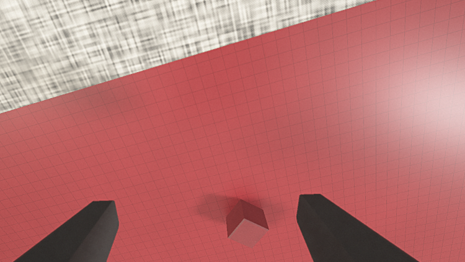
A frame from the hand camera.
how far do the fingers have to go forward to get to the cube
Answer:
Roughly 0.051m.
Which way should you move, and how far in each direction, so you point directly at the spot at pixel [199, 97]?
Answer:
Left by 0.004m, up by 0.030m.
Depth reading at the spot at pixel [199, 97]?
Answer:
Roughly 0.150m.
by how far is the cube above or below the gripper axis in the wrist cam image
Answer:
Down by 0.057m.
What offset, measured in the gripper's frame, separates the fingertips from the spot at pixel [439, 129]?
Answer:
Right by 0.162m, up by 0.006m, forward by 0.068m.
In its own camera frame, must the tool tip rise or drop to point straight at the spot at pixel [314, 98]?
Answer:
Up.
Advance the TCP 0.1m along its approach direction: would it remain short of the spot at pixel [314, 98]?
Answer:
No.
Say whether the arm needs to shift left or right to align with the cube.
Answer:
Right.
